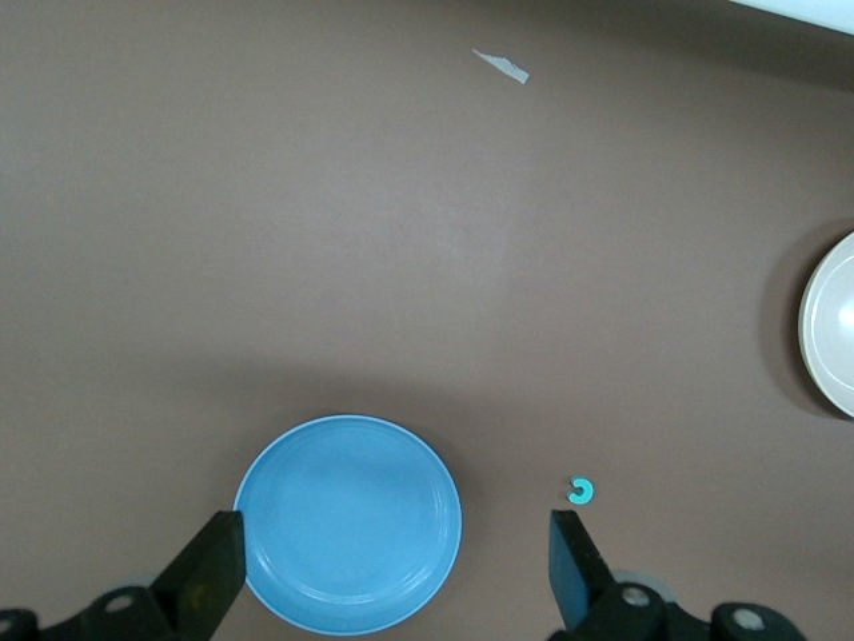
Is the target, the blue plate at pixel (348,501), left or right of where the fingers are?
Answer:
That's left.
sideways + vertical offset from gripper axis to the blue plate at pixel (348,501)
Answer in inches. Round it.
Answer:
Go 3 inches left and 5 inches down.
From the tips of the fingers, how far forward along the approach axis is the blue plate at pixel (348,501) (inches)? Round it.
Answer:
12 inches more.
